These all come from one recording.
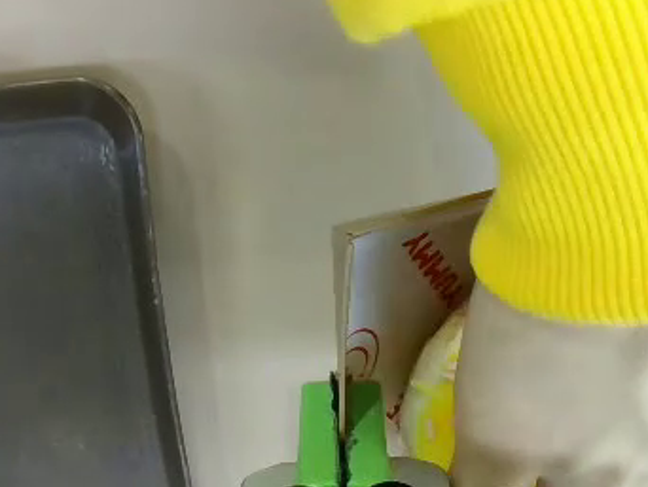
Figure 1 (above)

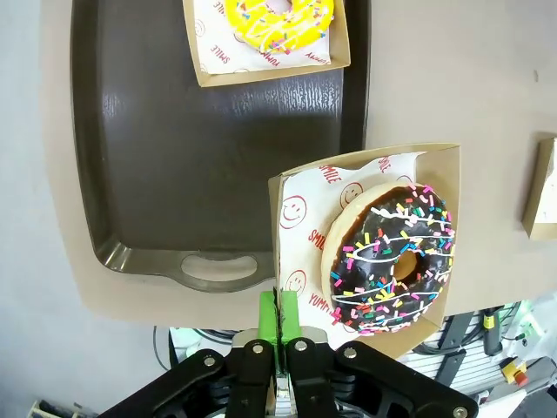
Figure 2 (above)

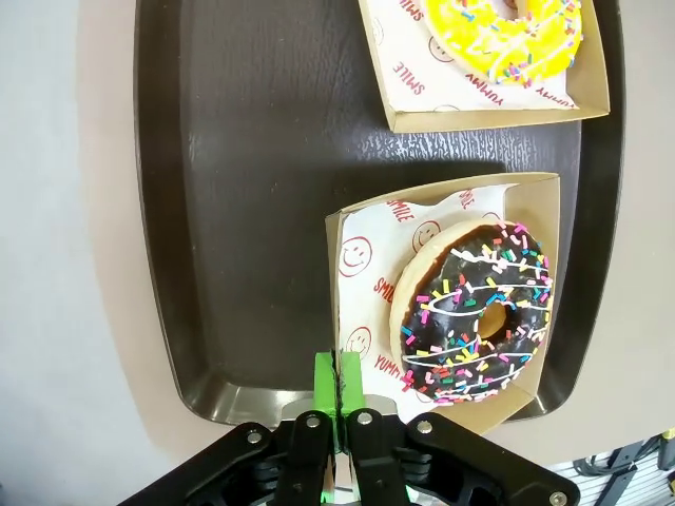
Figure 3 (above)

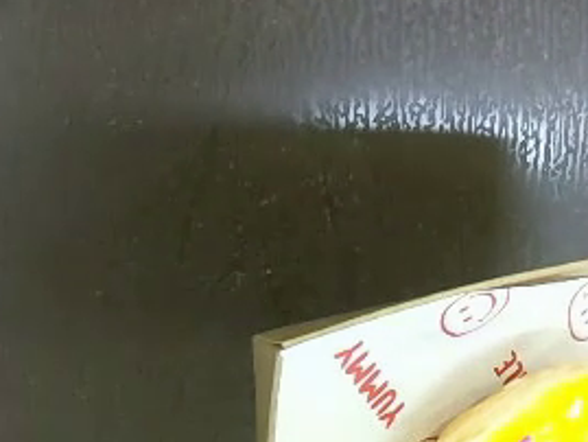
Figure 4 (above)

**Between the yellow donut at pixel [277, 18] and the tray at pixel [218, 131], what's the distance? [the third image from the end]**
12.1 centimeters.

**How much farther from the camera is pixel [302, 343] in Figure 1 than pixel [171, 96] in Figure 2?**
8.3 centimeters.

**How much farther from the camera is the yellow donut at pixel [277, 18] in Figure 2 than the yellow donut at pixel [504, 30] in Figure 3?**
7.3 centimeters.

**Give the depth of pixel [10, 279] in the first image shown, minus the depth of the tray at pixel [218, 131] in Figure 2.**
4.5 centimeters.

